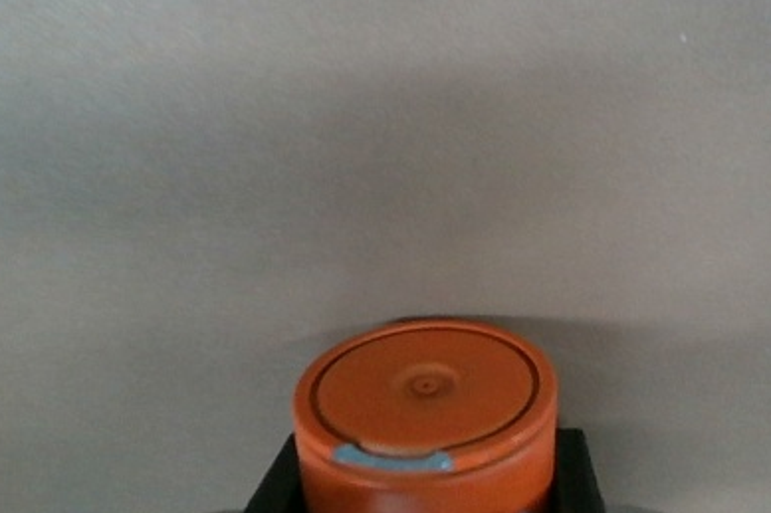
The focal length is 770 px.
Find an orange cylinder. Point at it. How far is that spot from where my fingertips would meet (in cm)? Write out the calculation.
Where the fingertips would meet: pixel (437, 473), depth ≈ 16.4 cm
Orange cylinder: pixel (425, 416), depth ≈ 12.5 cm
Ahead = object depth − fingertip depth = 12.5 − 16.4 = -3.9 cm
Right of the fingertips ≈ 0.0 cm
Down from the fingertips ≈ -2.4 cm
Total distance = √(ahead² + right² + down²) = √((-3.9)² + 0.0² + (-2.4)²) = 4.6 cm
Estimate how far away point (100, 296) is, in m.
0.16
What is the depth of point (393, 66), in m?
0.14
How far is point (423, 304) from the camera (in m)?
0.15
